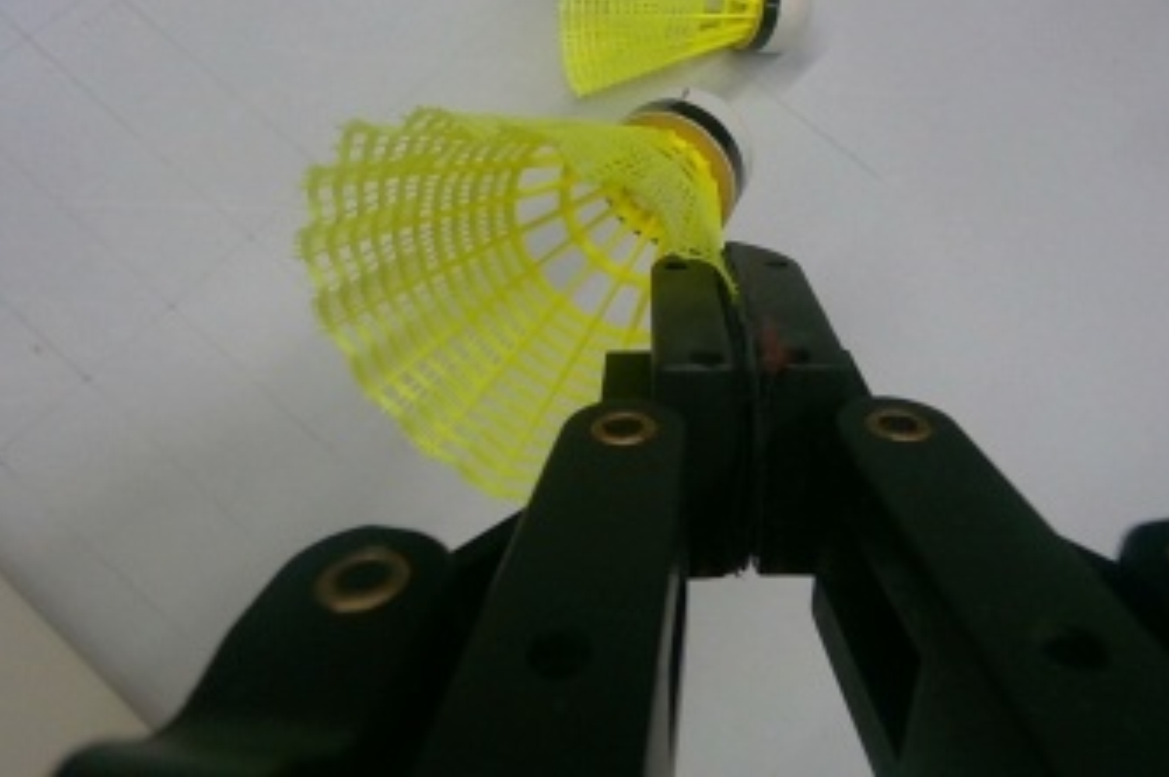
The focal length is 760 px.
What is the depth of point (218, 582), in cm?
20.7
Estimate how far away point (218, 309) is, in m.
0.226
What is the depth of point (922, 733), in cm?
6.3
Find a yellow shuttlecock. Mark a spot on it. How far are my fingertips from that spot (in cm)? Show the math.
Where the fingertips would meet: pixel (713, 324), depth ≈ 10.8 cm
Yellow shuttlecock: pixel (666, 1), depth ≈ 23.2 cm
Ahead = object depth - fingertip depth = 23.2 - 10.8 = 12.4 cm
Right of the fingertips ≈ -0.9 cm
Down from the fingertips ≈ -10.4 cm
Total distance = √(ahead² + right² + down²) = √(12.4² + (-0.9)² + (-10.4)²) = 16.2 cm
